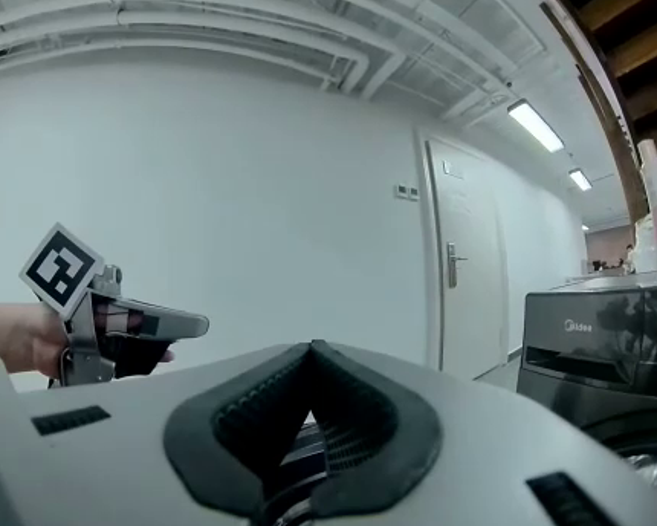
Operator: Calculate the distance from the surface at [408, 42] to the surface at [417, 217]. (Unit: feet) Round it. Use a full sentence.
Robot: The Euclidean distance from the surface at [408, 42] to the surface at [417, 217] measures 4 ft.
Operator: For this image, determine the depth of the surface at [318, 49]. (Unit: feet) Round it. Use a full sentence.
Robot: In this image, the depth of the surface at [318, 49] is roughly 3 ft.
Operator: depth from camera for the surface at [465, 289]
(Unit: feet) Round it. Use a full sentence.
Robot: The camera is separated from the surface at [465, 289] by 6 ft.
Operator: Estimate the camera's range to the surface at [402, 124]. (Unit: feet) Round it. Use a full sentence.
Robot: In this image, the depth of the surface at [402, 124] is roughly 5 ft.
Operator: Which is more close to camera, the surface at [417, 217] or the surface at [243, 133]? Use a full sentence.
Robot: Checking the surface at [417, 217] against the surface at [243, 133], the one with less depth is the surface at [243, 133].
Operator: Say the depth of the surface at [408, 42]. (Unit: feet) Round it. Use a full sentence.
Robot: Looking through the camera, the surface at [408, 42] is about 4 ft away.
